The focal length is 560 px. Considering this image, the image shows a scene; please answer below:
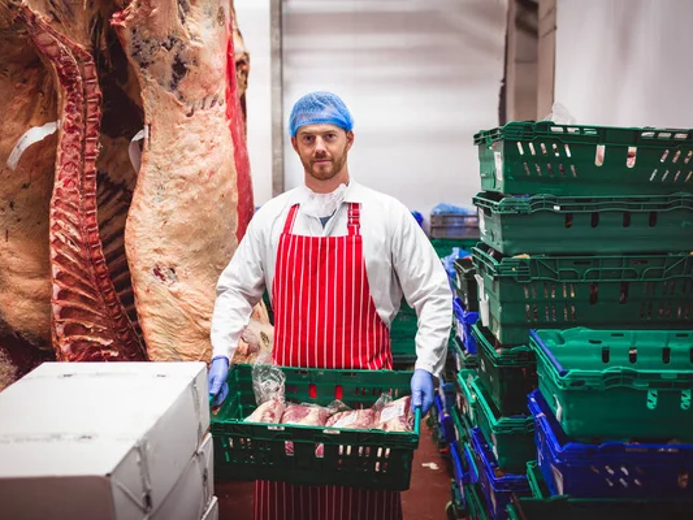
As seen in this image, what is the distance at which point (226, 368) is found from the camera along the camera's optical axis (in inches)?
82.2

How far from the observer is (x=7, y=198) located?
2789mm

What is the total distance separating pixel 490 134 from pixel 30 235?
7.53 feet

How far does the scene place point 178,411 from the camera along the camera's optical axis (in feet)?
4.30

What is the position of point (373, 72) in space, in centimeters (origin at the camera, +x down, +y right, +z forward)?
(-221, 32, 664)

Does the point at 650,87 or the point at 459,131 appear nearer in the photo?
the point at 650,87

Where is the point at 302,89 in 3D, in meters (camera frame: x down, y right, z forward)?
(-2.04, -0.53, 6.74)

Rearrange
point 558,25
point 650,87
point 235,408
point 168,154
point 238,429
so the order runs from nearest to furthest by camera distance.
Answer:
1. point 238,429
2. point 235,408
3. point 168,154
4. point 650,87
5. point 558,25

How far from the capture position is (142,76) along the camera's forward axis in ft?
8.30

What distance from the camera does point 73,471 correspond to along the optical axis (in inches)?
39.7

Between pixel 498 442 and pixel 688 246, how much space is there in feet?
3.54

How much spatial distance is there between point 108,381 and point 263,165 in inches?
221

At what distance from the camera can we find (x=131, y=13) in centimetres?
240

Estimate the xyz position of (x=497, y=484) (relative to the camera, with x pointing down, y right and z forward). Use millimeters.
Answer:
(908, 610, 2293)

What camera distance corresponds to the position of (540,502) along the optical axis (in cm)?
164

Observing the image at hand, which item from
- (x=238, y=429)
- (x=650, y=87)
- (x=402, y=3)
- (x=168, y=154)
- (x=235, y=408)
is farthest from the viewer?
(x=402, y=3)

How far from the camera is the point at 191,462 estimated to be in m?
1.42

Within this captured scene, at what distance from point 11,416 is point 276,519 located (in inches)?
48.2

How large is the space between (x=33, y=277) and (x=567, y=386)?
2.53m

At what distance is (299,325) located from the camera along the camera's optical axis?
2300 millimetres

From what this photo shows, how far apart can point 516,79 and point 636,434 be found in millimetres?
5344

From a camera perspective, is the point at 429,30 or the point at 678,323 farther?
the point at 429,30

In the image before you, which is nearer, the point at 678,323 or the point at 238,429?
the point at 238,429
